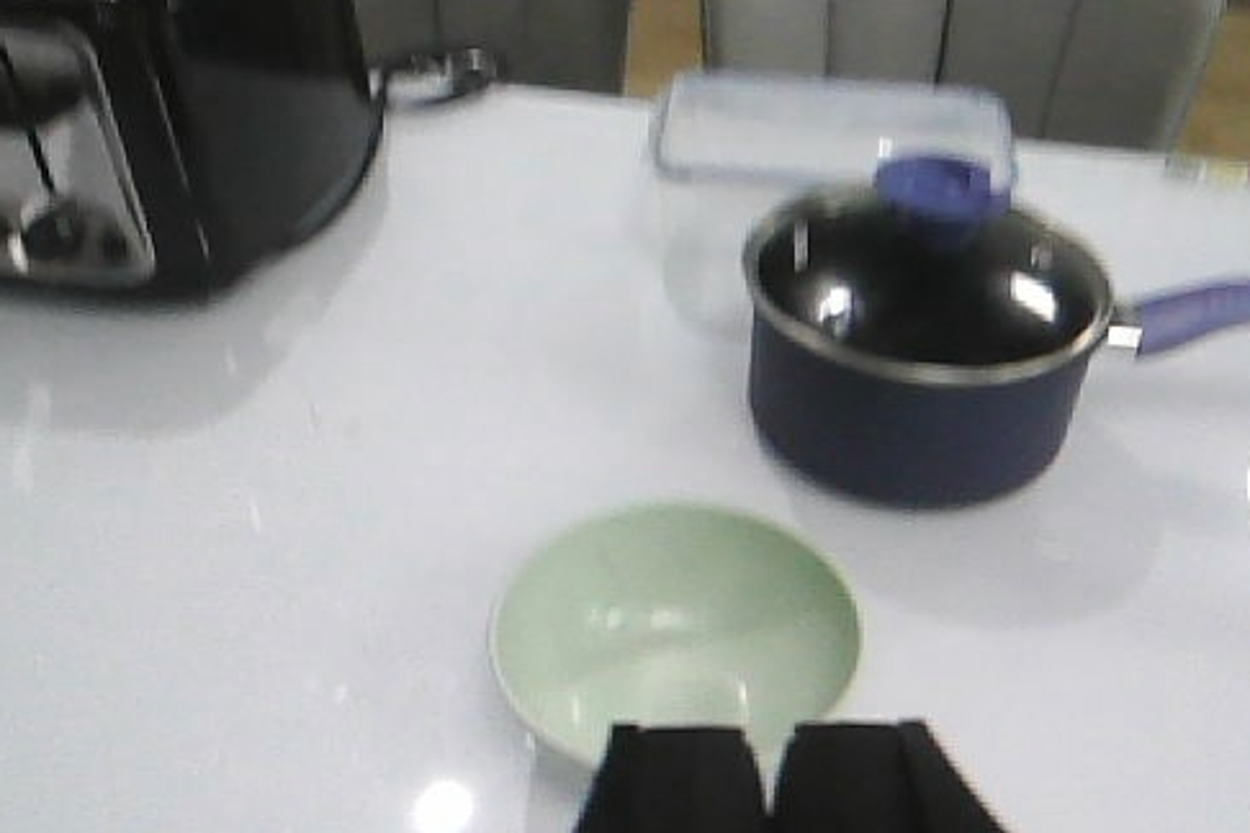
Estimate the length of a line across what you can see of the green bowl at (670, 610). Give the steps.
Physical span ≈ 13.7 cm
Edges: (489, 642), (856, 621)
Apparent span = √((856 - 489)² + (642 - 621)²) = 368 px
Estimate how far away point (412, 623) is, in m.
0.530
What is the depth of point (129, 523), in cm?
56.1
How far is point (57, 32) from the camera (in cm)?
57.3
